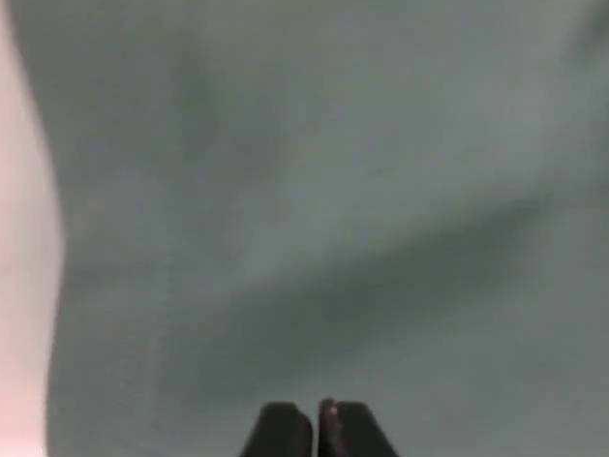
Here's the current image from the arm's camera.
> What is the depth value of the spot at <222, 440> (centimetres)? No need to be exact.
19 cm
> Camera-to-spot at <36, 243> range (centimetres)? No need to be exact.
19 cm
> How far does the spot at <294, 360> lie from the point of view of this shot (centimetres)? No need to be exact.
19 cm
